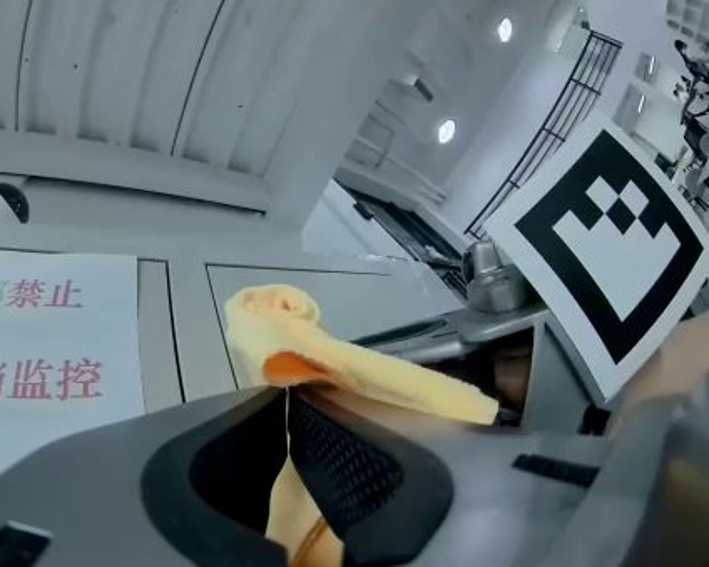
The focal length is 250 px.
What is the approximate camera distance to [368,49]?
0.845m

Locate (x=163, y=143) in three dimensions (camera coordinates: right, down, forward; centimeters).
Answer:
(-84.5, -65.0, 83.0)

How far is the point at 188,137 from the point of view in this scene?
2.938 ft

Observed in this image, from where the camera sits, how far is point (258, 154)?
1.171 m

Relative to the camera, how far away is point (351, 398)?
0.093m

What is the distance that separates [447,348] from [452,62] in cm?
657.5

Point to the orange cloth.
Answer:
[311,347]

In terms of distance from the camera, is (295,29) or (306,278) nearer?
(306,278)

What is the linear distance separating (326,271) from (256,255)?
87 mm

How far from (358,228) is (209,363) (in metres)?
1.890

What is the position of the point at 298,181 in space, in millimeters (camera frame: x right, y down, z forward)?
(-259, -501, 1153)

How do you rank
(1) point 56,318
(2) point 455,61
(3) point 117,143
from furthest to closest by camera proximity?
1. (2) point 455,61
2. (3) point 117,143
3. (1) point 56,318

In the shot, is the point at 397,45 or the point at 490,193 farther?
the point at 490,193

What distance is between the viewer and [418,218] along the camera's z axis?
6.107 meters

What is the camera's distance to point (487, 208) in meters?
6.172

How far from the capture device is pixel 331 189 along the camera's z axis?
2.352 meters

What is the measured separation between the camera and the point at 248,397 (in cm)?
8.6

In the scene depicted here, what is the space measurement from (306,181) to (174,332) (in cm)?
118.4
